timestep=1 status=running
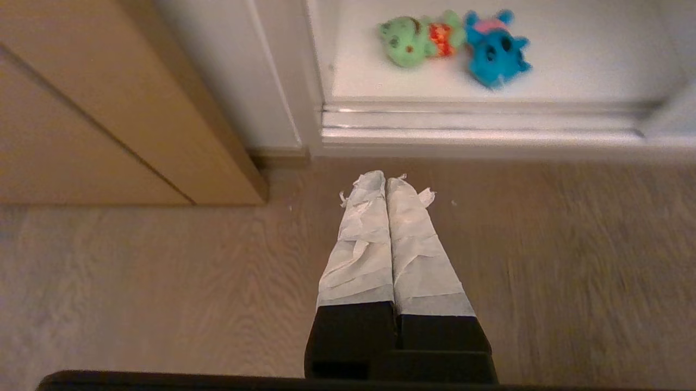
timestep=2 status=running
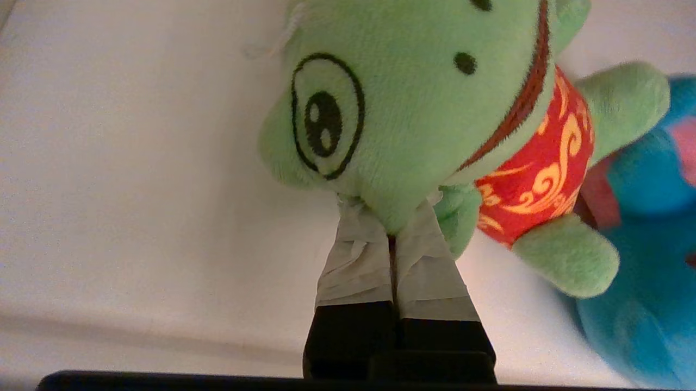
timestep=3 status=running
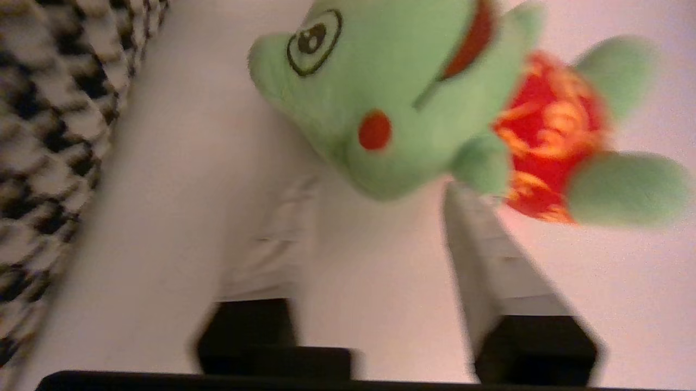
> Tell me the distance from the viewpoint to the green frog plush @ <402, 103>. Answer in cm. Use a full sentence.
The green frog plush @ <402, 103> appears at a camera distance of 13.3cm.
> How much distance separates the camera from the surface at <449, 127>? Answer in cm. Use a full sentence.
The camera is separated from the surface at <449, 127> by 13.9cm.
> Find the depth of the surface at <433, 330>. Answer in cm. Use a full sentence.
The camera depth at the surface at <433, 330> is 16.7cm.
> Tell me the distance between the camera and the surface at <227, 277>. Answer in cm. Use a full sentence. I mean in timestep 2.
The camera depth at the surface at <227, 277> is 16.3cm.
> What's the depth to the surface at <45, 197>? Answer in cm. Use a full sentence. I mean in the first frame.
The distance from the camera to the surface at <45, 197> is 72.8cm.
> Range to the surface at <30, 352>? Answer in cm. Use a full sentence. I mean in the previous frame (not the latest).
Looking through the camera, the surface at <30, 352> is about 14.0cm away.
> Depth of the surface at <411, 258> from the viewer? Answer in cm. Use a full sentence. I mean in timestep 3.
The camera sees the surface at <411, 258> at a depth of 17.6cm.
